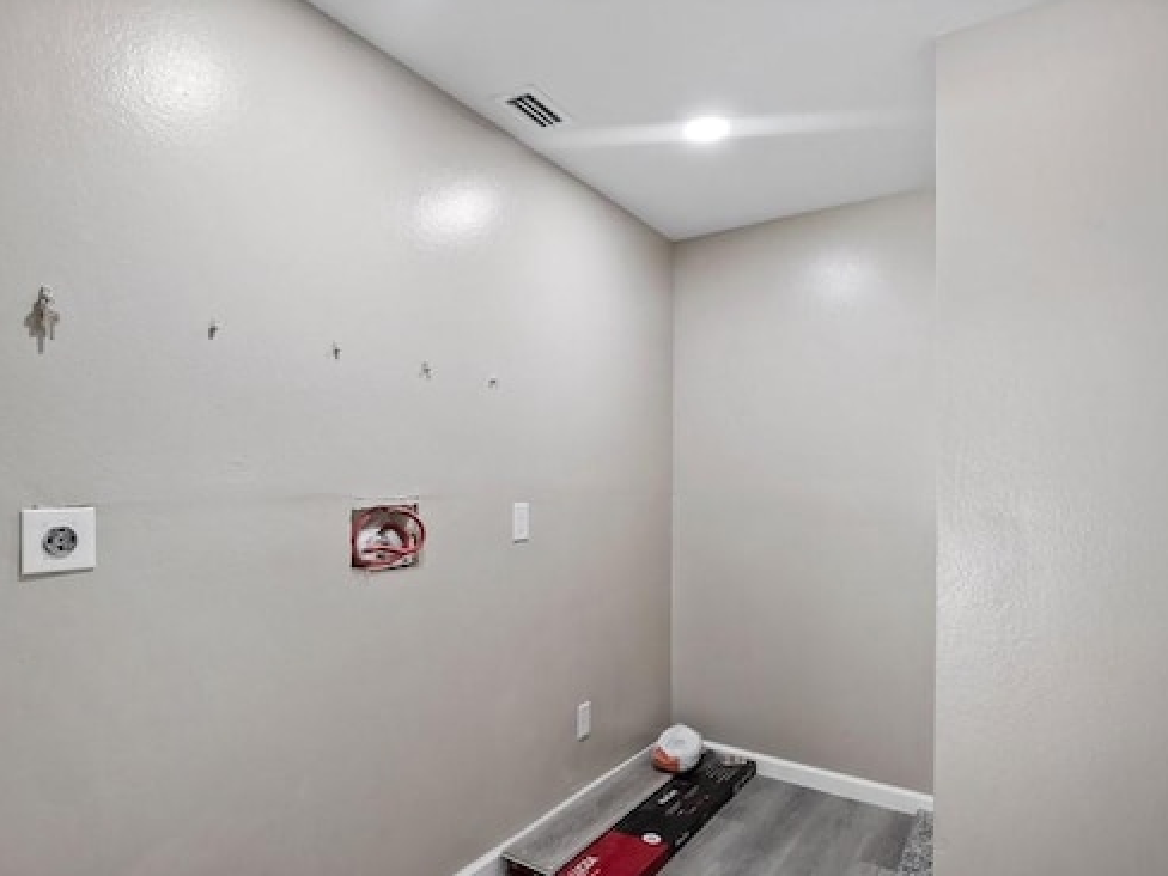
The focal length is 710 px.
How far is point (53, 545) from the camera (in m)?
1.302
